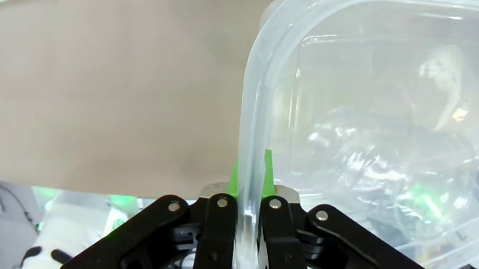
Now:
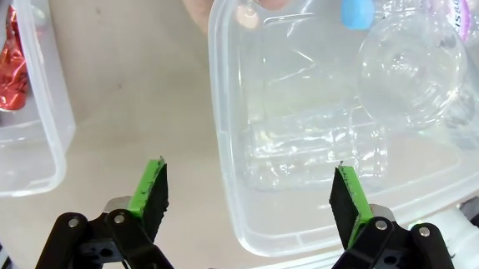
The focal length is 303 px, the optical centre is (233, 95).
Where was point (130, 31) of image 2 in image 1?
out of view
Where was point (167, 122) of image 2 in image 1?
out of view
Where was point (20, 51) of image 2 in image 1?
out of view
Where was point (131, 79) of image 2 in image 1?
out of view
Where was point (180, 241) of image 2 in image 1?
[153, 140]
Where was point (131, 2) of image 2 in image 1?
out of view
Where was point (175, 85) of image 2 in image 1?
out of view
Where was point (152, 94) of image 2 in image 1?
out of view
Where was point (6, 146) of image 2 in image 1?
out of view
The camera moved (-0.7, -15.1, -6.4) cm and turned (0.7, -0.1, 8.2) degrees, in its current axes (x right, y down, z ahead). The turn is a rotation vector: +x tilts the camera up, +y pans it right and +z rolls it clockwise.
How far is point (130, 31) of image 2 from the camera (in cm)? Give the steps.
Match in image 1: out of view, so can't triangulate
Depth by eye ≈ 32.3 cm
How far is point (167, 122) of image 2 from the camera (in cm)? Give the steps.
Match in image 1: out of view, so can't triangulate
Depth by eye ≈ 36.0 cm
